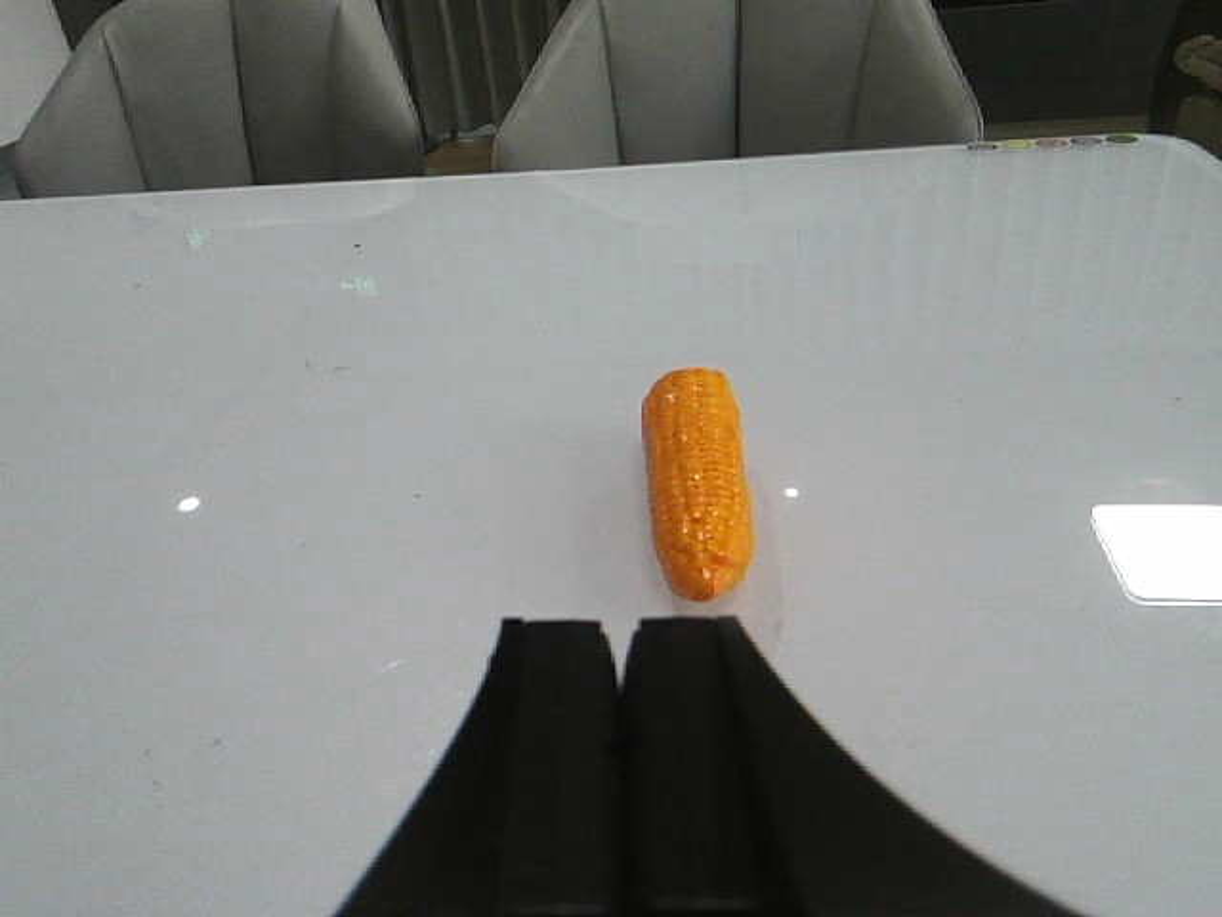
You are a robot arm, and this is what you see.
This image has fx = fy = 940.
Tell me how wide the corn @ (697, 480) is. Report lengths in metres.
About 0.039 metres, judging by the image.
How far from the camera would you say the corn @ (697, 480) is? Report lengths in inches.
Roughly 14.3 inches.
